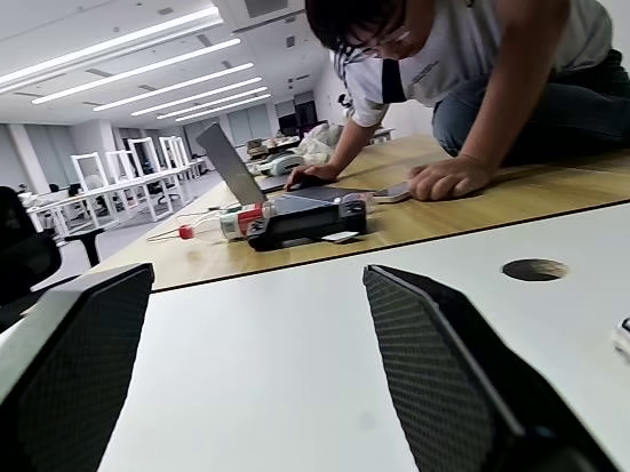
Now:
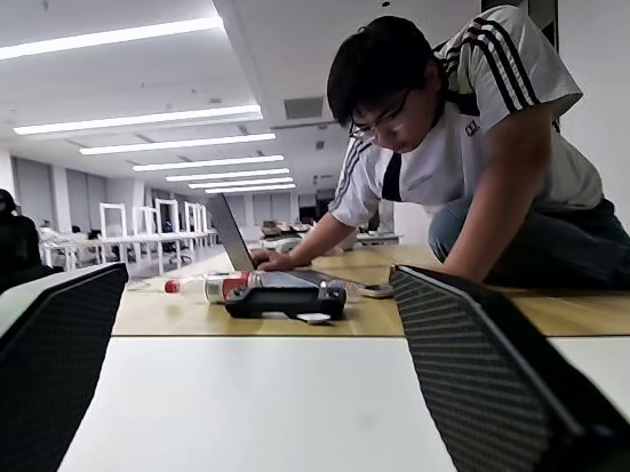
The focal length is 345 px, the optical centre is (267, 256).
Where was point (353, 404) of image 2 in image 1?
hidden
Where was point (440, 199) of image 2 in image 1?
[445, 86]
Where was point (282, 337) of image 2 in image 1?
[314, 263]
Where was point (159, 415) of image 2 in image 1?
[230, 360]
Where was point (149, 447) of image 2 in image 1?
[234, 391]
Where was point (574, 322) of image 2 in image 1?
[601, 192]
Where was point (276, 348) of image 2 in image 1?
[313, 274]
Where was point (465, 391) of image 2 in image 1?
on the gripper
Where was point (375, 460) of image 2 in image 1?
hidden
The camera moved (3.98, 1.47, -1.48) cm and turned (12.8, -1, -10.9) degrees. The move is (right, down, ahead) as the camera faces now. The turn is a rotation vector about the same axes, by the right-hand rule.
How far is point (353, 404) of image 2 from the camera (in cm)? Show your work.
Match in image 1: hidden, so can't triangulate
Depth ≈ 29.0 cm
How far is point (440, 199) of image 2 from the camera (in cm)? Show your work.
Match in image 1: (445, 86)
Lens distortion: small
With the camera's turn undone = (445, 86) rotated by (-12.8, 1, 10.9) degrees = (460, 206)
Disparity in x = 460 - 440 = 20 px
Pixels from centre = 460 - 267 = 193 px
Depth = (focal length * move right - pixels from centre * move ahead) / disparity = (345 * 3.98 - 193 * (-1.48)) / 20 = (1373.1 - (-285.64)) / 20 = 1658.74 / 20 = 82.9 cm
